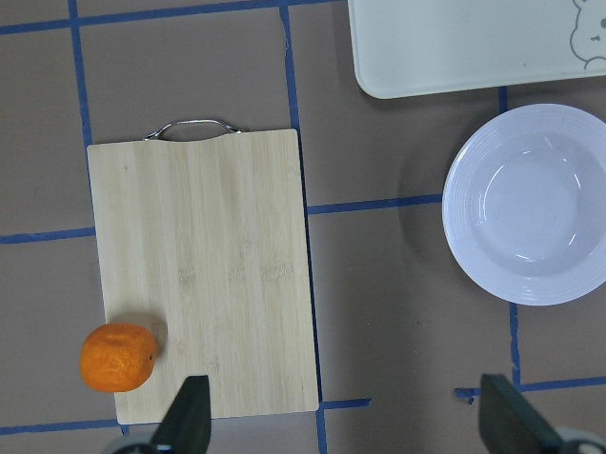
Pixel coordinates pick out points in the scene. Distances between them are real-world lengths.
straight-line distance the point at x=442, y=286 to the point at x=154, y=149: 14.7 inches
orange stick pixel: orange stick not found
